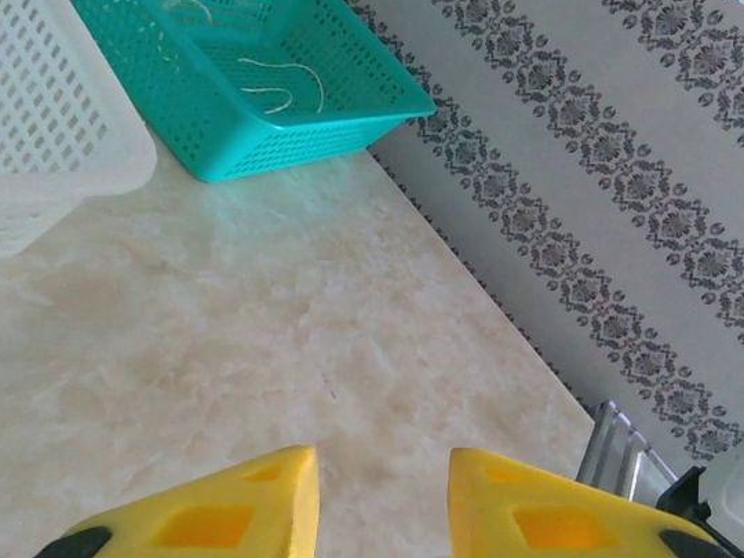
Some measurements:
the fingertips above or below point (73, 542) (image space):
above
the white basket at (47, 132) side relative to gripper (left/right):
left
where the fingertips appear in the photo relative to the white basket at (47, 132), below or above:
below
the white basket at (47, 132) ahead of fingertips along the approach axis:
24.3cm
